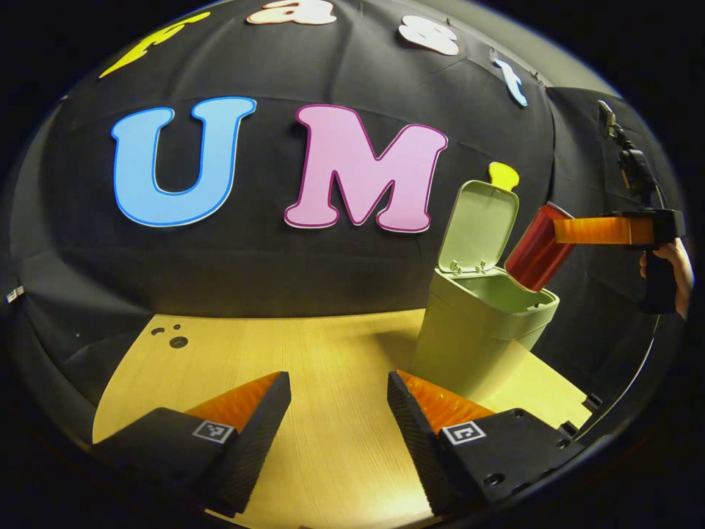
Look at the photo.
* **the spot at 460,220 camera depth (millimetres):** 373
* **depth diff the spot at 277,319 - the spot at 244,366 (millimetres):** 191
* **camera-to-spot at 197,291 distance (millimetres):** 482
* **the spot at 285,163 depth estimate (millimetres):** 395
